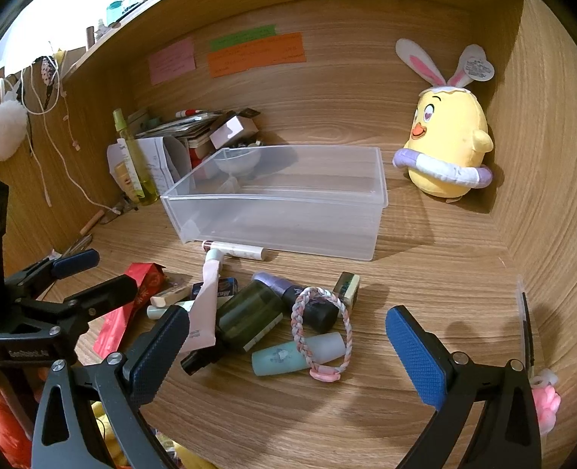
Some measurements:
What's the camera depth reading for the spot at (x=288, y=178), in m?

0.378m.

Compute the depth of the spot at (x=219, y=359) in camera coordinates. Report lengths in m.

0.173m.

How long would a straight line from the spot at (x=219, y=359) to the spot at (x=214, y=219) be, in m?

0.157m.

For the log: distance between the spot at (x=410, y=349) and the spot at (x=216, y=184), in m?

0.356m.

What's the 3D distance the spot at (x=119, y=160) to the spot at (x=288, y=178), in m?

0.384m.

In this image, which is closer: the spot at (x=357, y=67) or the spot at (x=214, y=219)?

The spot at (x=214, y=219).

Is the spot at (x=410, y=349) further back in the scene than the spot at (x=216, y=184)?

Nope.

